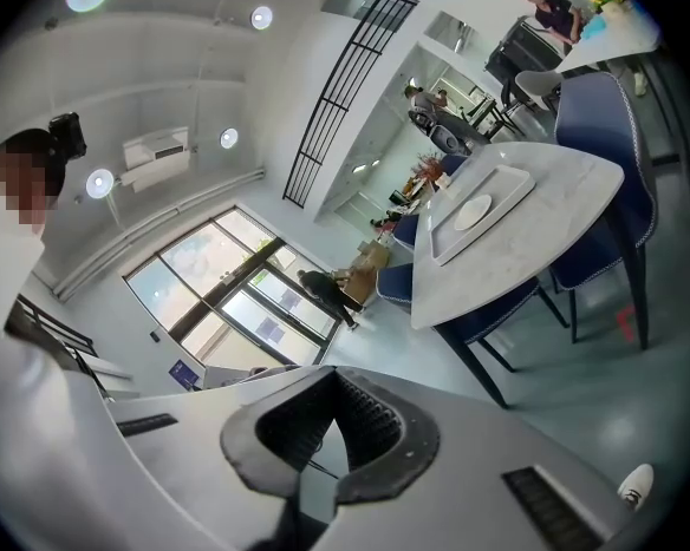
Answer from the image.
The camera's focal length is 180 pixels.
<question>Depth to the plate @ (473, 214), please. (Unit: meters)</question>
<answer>0.51 metres</answer>
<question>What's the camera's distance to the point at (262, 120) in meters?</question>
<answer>3.70 metres</answer>
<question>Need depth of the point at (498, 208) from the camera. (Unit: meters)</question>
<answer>0.37 metres</answer>
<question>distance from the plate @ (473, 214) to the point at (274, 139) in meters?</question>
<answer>5.51 metres</answer>
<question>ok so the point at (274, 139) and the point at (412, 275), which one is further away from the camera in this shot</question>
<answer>the point at (274, 139)</answer>
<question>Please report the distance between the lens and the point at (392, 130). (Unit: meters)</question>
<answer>4.55 metres</answer>
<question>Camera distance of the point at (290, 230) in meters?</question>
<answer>4.65 metres</answer>
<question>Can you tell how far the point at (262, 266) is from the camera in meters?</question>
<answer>4.06 metres</answer>
